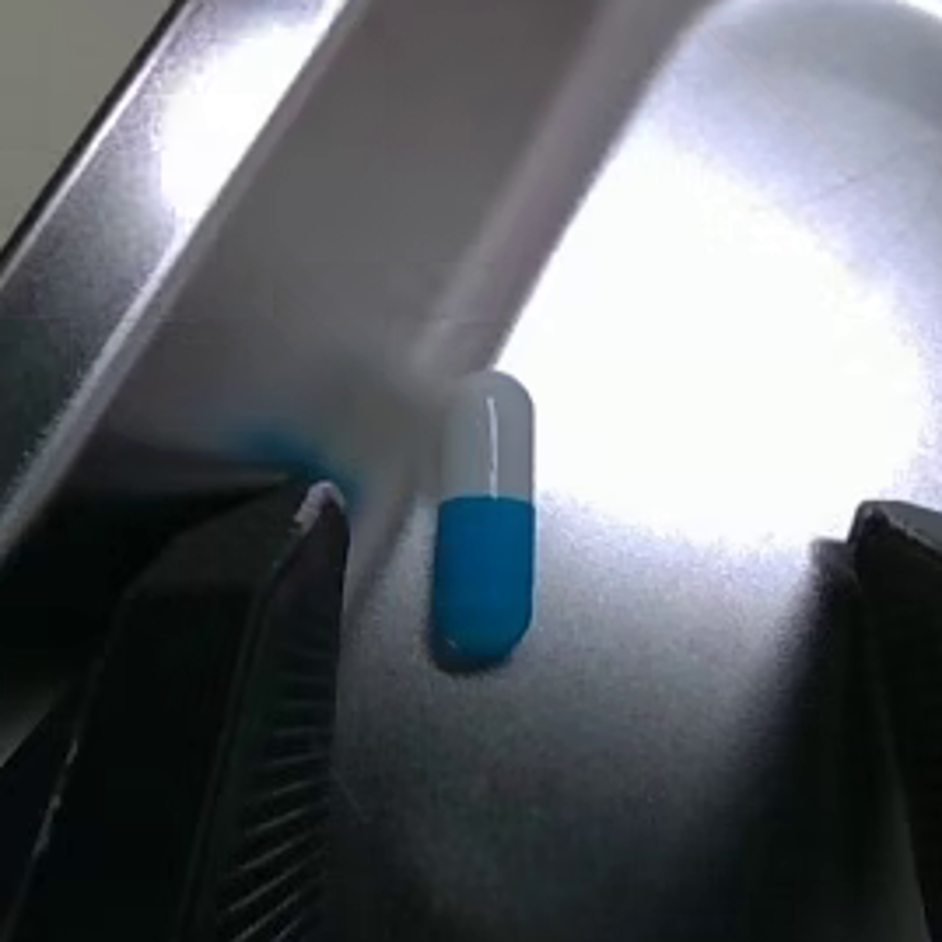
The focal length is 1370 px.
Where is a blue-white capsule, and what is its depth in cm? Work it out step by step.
Pixel: (485, 516)
Edge pixels: (483, 372), (483, 663)
Size in the image = 663 - 372 = 291 px
Actual size ~ 2.2 cm
Distance from the camera = focal length * actual size / size in the image = 1370 * 2.2 / 291 = 10.4 cm
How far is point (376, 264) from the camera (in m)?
0.099
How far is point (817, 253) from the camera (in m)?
0.116
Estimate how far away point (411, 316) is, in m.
0.106
